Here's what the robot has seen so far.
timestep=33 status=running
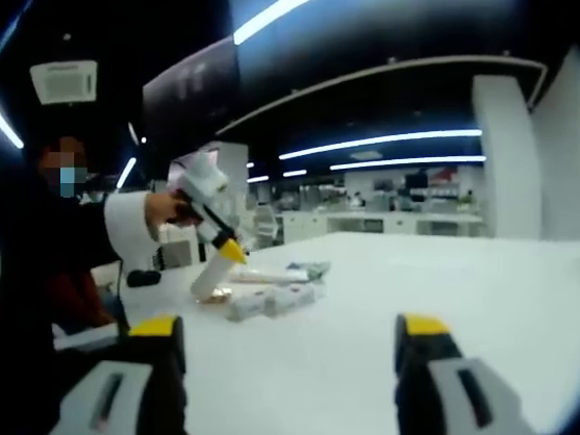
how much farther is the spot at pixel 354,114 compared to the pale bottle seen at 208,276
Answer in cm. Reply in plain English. The spot at pixel 354,114 is 342 cm farther back.
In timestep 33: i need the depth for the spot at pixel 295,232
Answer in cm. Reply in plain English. About 327 cm.
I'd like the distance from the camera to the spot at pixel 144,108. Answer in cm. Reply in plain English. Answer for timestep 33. About 84 cm.
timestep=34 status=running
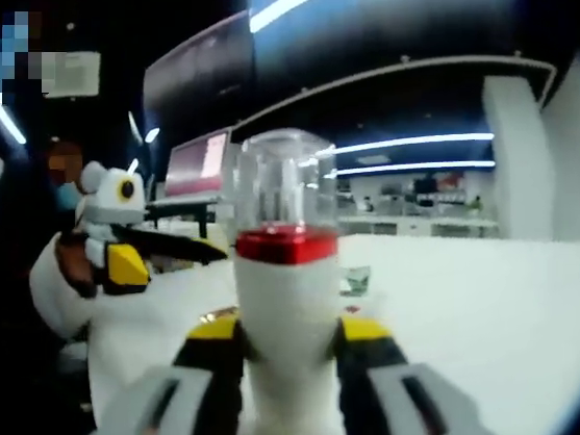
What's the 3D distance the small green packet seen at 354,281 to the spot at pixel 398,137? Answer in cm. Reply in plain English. 472 cm
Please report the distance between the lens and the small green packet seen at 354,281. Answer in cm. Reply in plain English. Roughly 38 cm from the viewpoint.
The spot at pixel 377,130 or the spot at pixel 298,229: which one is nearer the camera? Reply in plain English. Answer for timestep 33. It looks like the spot at pixel 298,229 is nearer.
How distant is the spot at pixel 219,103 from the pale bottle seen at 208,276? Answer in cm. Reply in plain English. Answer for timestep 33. Straight line: 64 cm.
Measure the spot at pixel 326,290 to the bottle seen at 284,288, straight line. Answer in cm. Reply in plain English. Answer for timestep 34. approx 2 cm
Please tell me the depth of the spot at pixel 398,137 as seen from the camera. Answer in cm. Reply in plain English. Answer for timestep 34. About 410 cm.
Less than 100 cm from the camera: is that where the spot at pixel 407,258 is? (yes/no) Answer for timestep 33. Yes.
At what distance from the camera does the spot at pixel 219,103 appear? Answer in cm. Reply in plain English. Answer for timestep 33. About 71 cm.
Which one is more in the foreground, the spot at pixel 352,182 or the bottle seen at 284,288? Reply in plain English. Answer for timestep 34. Going with the bottle seen at 284,288.
